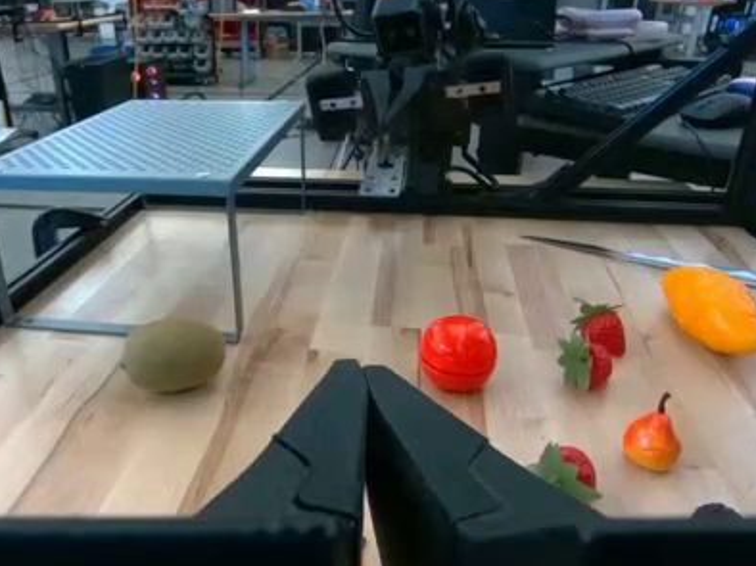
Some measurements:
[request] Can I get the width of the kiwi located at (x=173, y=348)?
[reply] 6 cm
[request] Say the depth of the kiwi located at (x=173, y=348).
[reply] 39 cm
